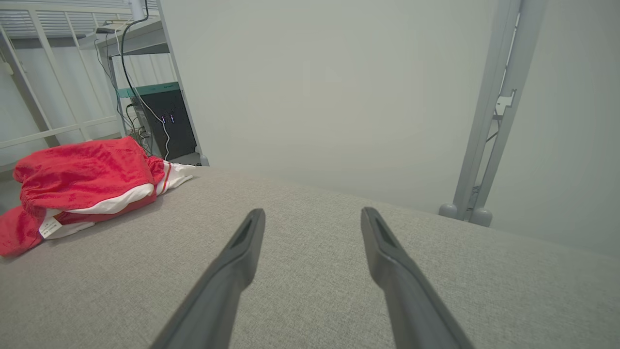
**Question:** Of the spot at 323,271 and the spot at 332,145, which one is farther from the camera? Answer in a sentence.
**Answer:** The spot at 332,145 lies farther out.

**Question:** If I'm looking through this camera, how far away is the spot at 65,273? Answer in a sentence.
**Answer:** The spot at 65,273 sits about 0.269 m away.

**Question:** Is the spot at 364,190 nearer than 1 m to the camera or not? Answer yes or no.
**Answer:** yes

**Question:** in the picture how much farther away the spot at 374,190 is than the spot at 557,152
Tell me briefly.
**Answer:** About 0.234 m further away.

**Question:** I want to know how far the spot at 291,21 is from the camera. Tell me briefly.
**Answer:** Maybe 0.598 m.

